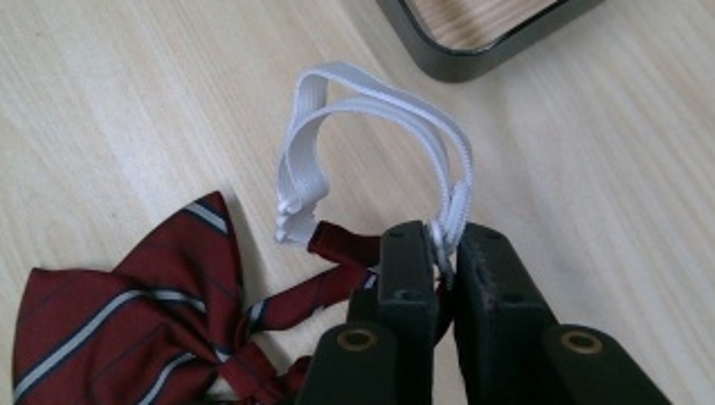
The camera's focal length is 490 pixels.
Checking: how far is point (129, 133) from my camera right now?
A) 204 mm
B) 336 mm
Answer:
A
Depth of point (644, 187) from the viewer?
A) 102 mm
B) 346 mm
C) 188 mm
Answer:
C
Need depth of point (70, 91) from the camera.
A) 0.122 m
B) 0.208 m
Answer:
B
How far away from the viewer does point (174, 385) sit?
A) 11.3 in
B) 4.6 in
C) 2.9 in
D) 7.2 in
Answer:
D
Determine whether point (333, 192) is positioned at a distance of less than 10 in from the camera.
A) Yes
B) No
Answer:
A
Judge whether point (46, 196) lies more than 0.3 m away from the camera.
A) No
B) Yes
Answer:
A
